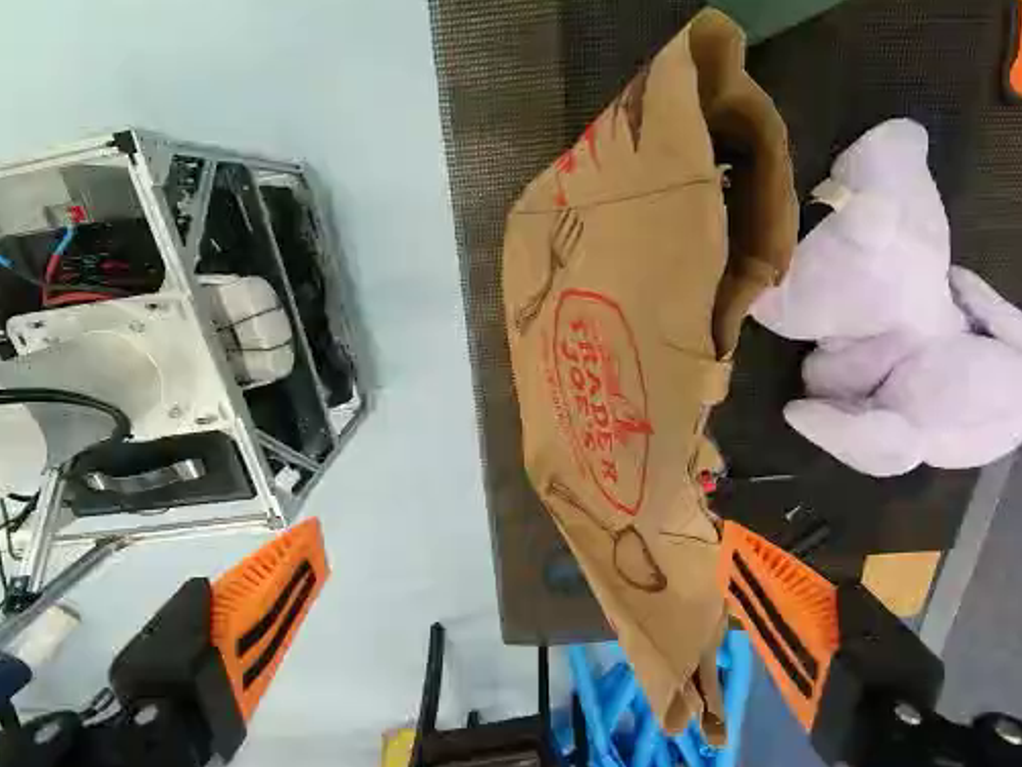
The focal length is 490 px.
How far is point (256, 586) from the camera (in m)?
0.14
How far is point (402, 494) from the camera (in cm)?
138.1
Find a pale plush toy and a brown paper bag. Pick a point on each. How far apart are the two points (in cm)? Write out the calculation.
Pale plush toy: pixel (927, 370), depth: about 39.6 cm
Brown paper bag: pixel (633, 280), depth: about 27.6 cm
Gap in the image plane: about 27.2 cm
Depth gap = 39.6 - 27.6 = 12.0 cm
Distance = sqrt(gap in the image plane^2 + depth gap^2) = sqrt(27.2^2 + 12.0^2) = 29.7 cm
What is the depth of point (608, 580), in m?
0.39
